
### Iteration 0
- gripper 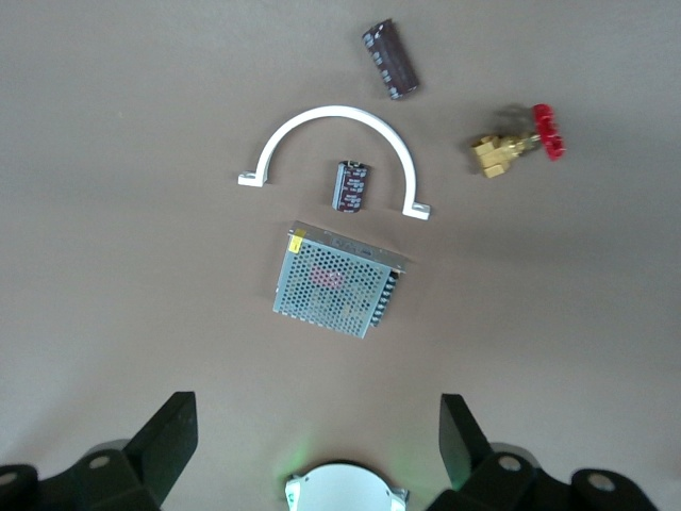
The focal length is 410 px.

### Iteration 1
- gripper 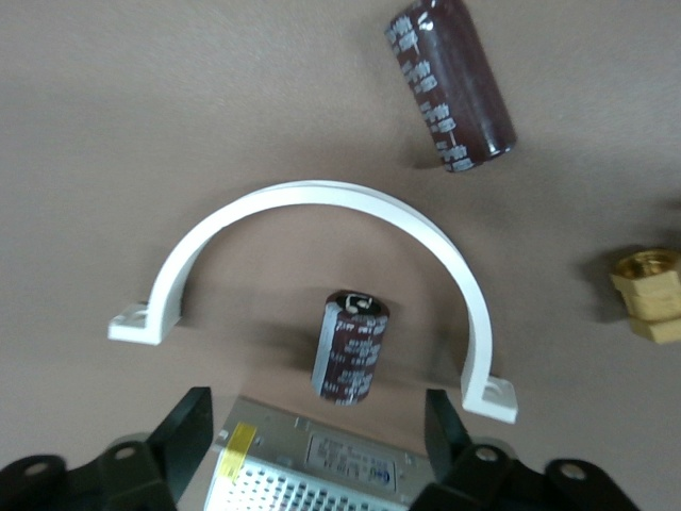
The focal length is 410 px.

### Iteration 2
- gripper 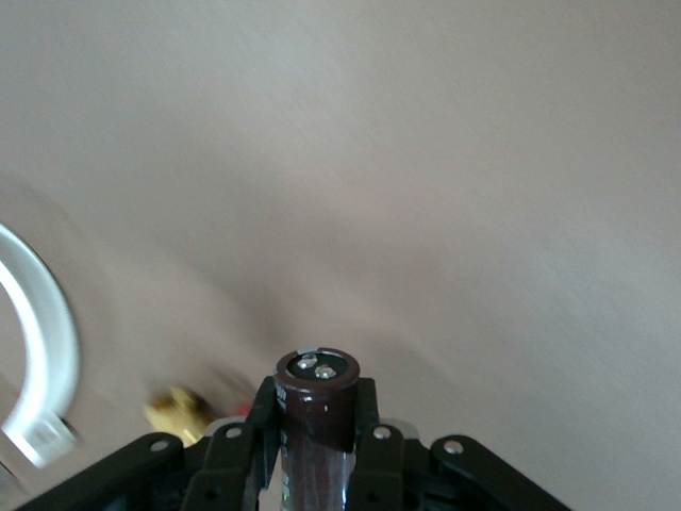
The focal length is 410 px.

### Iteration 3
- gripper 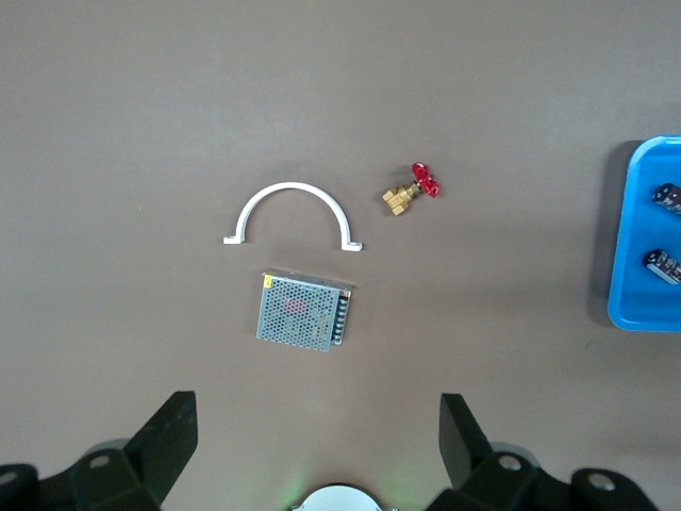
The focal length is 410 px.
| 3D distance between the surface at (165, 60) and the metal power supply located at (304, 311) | 40.1 centimetres |
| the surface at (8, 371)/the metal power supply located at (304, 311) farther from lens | The surface at (8, 371) |
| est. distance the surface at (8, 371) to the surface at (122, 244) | 31.8 centimetres |
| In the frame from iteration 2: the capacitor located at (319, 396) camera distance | 13.2 centimetres |
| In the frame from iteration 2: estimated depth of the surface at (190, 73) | 20.9 centimetres |
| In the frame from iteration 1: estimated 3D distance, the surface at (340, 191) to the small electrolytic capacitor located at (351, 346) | 6.8 centimetres |
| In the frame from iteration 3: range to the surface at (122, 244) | 63.0 centimetres |
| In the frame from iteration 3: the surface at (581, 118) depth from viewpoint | 54.7 centimetres |
